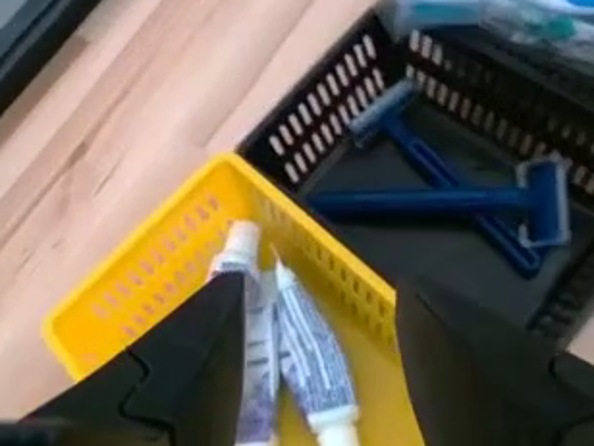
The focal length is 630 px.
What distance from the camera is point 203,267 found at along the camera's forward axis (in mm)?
294

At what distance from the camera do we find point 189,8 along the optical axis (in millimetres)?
386

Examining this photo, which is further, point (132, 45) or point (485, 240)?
point (132, 45)

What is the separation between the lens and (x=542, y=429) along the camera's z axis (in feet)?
0.204

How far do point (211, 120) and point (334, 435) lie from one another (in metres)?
0.183

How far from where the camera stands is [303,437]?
10.89 inches

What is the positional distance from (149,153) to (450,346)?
0.956 feet

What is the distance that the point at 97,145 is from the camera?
0.357 meters

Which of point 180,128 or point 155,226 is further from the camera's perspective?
point 180,128

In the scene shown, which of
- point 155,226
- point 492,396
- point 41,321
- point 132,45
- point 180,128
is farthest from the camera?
point 132,45

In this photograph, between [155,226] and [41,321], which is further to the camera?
[41,321]

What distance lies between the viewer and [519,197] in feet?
0.939

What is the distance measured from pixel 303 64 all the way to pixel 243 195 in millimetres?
108

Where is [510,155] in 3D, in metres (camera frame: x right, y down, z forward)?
(0.105, -0.034, 0.311)

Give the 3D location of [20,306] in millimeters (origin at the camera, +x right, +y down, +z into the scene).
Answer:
(-147, 44, 327)

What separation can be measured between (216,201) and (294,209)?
0.135 feet

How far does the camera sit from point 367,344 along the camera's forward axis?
0.290 metres

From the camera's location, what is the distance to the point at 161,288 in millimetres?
284

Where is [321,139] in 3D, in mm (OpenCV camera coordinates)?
(12, -42, 316)

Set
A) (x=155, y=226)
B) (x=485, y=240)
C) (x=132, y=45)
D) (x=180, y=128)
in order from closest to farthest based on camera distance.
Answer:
(x=155, y=226) < (x=485, y=240) < (x=180, y=128) < (x=132, y=45)

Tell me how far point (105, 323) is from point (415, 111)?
0.619 ft

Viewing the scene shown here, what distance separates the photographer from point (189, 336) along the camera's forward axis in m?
0.080

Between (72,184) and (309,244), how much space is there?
0.159m
